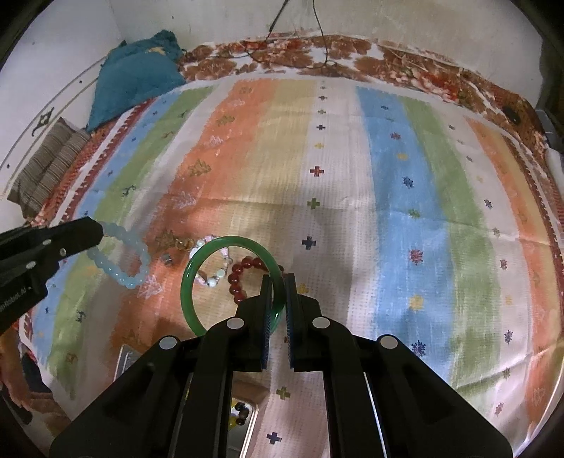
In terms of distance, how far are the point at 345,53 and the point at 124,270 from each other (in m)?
0.818

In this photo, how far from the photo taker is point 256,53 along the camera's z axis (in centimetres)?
55.8

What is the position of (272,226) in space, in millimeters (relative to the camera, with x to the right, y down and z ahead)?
(-11, -5, 267)

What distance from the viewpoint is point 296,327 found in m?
0.077

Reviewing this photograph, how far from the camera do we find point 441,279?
0.690 ft

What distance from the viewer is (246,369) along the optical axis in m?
0.065

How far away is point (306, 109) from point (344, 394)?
17.57 inches

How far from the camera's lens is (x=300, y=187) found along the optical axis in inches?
11.49

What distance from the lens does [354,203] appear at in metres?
0.270

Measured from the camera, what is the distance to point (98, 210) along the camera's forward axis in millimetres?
316

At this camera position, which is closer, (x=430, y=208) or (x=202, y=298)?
(x=202, y=298)

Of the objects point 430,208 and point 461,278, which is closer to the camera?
point 461,278

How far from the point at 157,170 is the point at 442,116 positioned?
2.162 feet

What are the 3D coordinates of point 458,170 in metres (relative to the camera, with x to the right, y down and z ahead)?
(0.327, -0.110, 0.289)

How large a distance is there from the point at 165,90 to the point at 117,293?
2.069ft

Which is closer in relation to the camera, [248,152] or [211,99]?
[248,152]

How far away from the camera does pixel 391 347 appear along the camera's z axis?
0.199ft

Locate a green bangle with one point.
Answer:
(197, 260)
